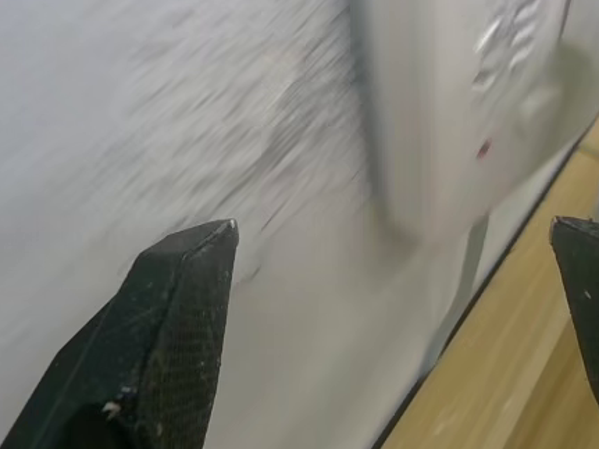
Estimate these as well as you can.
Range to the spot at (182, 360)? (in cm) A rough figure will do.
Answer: 7 cm
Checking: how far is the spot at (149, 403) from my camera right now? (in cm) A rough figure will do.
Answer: 6 cm
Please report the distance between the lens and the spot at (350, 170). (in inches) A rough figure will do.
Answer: 5 in
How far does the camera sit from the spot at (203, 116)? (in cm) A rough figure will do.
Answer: 10 cm
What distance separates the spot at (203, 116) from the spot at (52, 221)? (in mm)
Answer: 30 mm
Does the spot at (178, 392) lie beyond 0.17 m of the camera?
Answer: No
